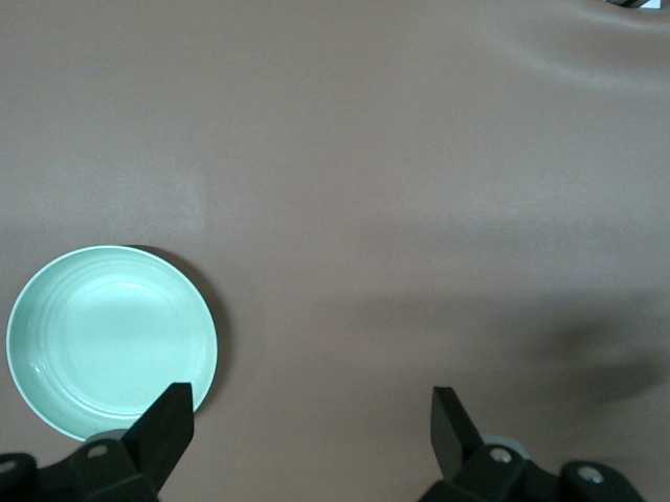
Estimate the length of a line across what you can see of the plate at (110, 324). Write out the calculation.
Real span ~ 19.6 cm
Opposite edges: (10, 364), (208, 309)
Apparent span = sqrt((208 - 10)**2 + (364 - 309)**2) = 205 px
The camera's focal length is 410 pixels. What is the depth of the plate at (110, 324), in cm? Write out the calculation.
Distance = focal length * real span / apparent span = 410 * 19.6 / 205 = 39.2 cm
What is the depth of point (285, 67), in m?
0.397
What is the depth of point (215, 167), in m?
0.402
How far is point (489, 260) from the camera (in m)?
0.421
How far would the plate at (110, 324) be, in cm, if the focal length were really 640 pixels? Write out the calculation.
Distance = focal length * real span / apparent span = 640 * 19.6 / 205 = 61.2 cm
